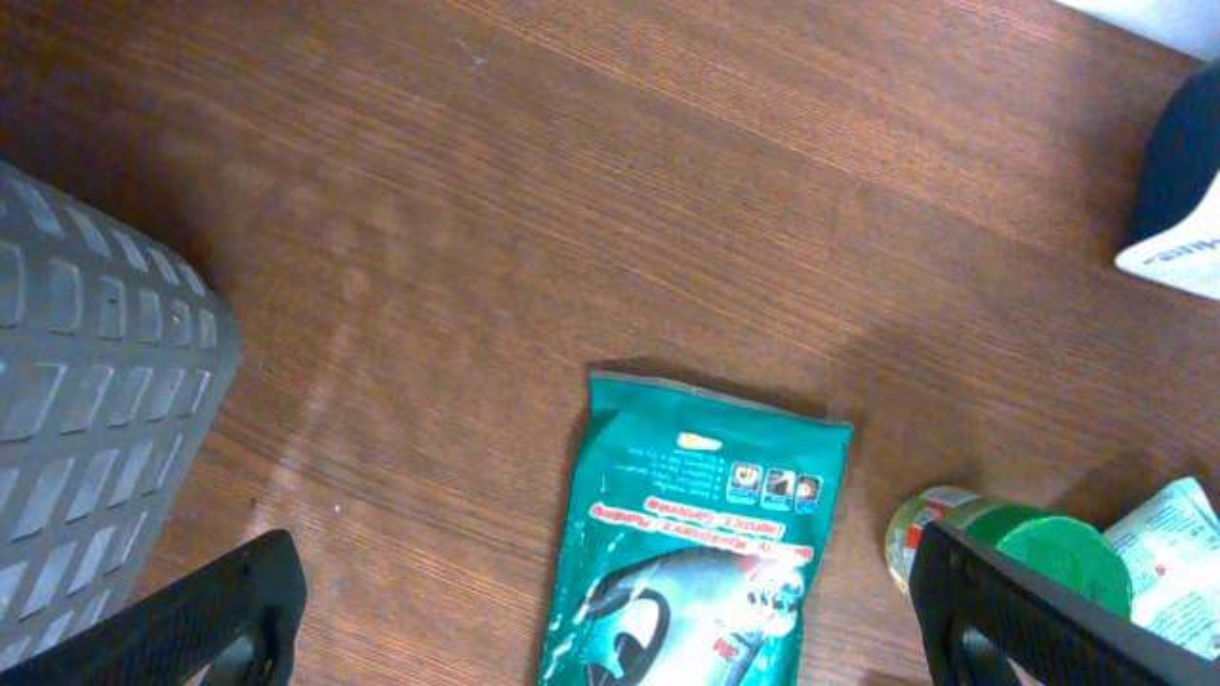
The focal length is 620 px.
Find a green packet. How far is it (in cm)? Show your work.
Location: (710, 469)
Opposite edges: (566, 525), (814, 570)
Apparent size = √((814 - 566)² + (570 - 525)²) = 252 px
Real size ≈ 12.8 cm
Depth = focal length × real size / apparent size = 620 × 12.8 / 252 = 31.5 cm
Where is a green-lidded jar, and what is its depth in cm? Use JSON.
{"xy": [1039, 536], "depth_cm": 25.6}
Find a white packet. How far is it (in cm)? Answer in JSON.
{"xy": [1163, 540], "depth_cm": 31.6}
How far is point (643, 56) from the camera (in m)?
0.356
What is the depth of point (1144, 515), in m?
0.322
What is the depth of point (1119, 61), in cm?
37.0
